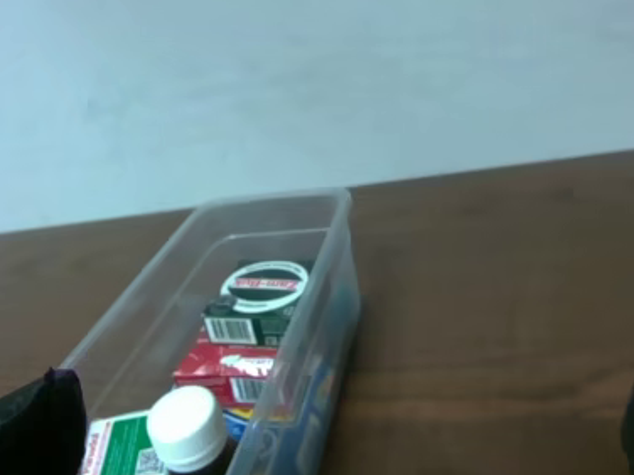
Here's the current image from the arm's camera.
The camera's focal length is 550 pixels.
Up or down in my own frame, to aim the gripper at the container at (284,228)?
down
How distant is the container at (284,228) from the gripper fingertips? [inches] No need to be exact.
13
